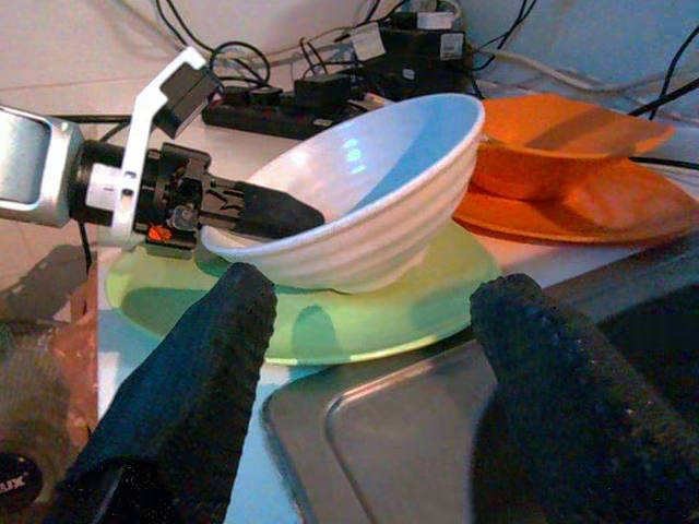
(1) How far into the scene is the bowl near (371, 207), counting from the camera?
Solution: 0.173m
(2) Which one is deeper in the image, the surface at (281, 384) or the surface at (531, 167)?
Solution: The surface at (531, 167)
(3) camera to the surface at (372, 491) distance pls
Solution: 0.161m
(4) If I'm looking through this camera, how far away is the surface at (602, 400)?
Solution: 0.062m
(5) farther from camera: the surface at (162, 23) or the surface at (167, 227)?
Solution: The surface at (162, 23)
